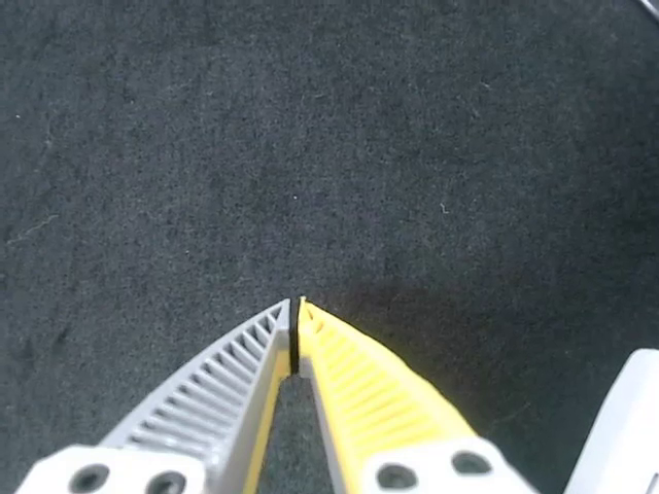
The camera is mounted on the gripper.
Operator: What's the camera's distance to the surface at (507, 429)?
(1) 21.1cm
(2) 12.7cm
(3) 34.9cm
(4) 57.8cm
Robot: (2)
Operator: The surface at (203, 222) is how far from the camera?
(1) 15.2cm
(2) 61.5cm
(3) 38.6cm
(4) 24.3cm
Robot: (1)
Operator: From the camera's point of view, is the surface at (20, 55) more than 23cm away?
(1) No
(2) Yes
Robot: (1)
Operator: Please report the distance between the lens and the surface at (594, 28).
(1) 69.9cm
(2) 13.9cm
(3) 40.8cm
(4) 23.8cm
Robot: (2)
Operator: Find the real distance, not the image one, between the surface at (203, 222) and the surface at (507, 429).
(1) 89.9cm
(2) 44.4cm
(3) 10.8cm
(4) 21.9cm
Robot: (3)
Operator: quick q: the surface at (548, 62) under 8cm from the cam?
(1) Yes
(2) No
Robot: (2)
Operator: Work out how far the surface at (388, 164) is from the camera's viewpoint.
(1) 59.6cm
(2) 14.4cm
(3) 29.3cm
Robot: (2)
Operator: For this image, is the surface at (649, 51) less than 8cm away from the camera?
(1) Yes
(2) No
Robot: (2)
